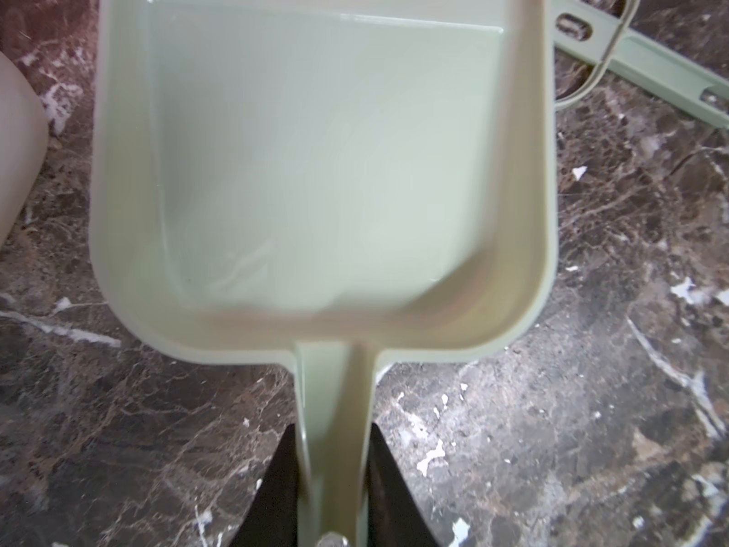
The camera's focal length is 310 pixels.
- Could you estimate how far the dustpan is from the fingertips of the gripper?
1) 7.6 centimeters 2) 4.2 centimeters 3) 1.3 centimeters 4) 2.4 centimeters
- 1)
